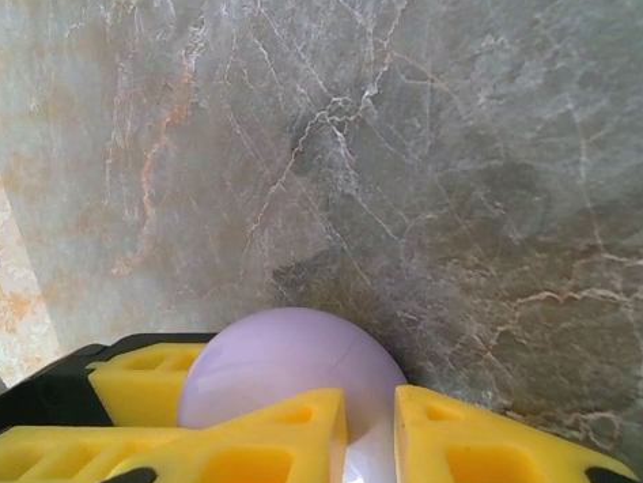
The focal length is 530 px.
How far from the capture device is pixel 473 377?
0.093 metres

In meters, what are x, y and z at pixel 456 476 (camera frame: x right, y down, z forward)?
(0.018, 0.031, 0.071)

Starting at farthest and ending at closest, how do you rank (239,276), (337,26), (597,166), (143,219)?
(143,219) > (239,276) > (337,26) > (597,166)

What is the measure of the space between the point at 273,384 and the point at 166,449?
34mm

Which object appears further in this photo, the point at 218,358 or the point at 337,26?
the point at 218,358

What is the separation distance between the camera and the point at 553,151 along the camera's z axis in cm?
6.7

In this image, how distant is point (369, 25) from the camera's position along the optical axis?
0.281ft

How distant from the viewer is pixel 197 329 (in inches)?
8.18

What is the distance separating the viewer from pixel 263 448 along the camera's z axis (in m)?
0.072

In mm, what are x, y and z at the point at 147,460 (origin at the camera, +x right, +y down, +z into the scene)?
(-21, 27, 69)

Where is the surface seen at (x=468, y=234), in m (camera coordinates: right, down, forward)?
(0.023, -0.001, 0.083)

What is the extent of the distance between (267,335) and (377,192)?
36 millimetres

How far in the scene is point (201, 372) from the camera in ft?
0.373

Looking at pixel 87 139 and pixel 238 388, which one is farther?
pixel 87 139

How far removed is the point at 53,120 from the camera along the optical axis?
0.296 m

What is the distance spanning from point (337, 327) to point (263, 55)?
0.195 ft

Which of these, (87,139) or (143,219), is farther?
(87,139)

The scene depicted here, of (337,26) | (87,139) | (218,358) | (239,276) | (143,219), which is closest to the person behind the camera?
(337,26)

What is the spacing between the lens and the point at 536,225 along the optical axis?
73 millimetres

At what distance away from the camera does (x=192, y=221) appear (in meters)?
0.177

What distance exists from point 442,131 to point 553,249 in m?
0.025

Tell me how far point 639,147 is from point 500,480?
47mm

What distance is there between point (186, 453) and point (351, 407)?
36 millimetres
